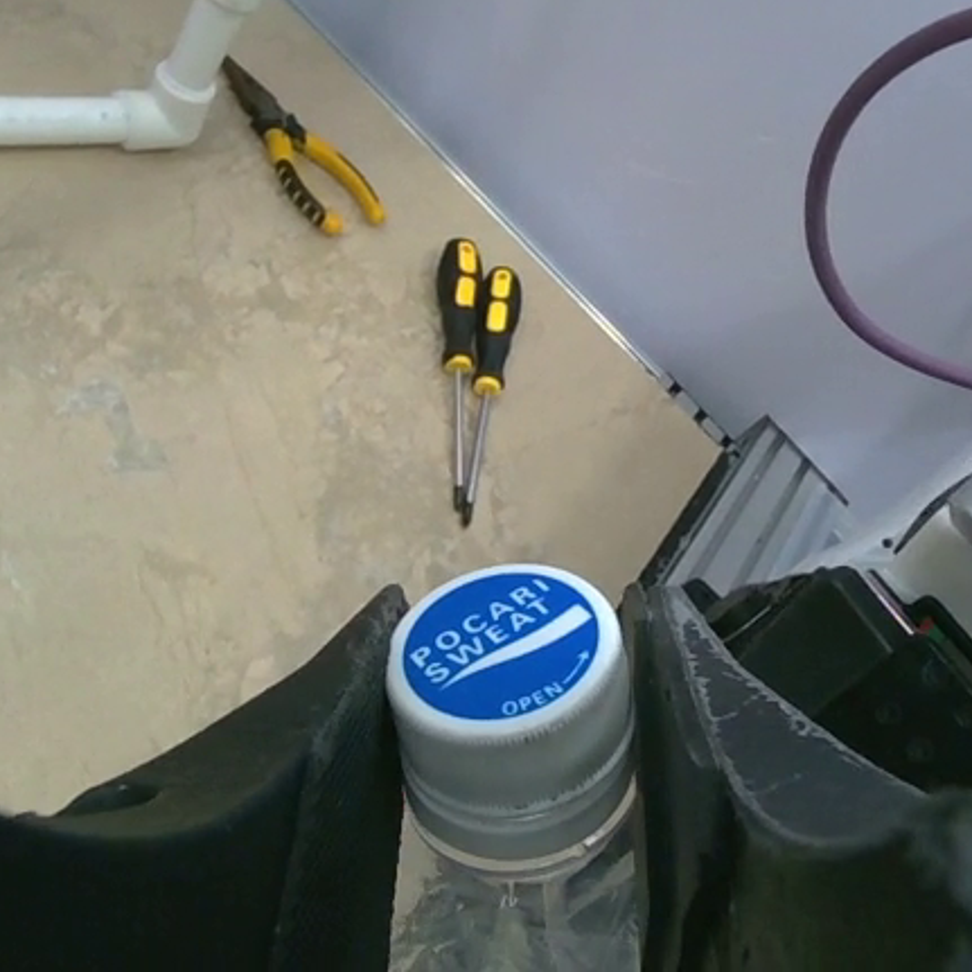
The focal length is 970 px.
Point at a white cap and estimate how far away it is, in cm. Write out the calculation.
Location: (508, 679)
Opposite edges: (489, 570), (539, 872)
Size in the image = √((539 - 489)² + (872 - 570)²) = 306 px
Physical size ≈ 3.8 cm
Depth = focal length × physical size / size in the image = 970 × 3.8 / 306 = 12.0 cm
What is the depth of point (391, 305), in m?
0.632
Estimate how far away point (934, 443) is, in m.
0.736
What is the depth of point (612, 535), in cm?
64.0
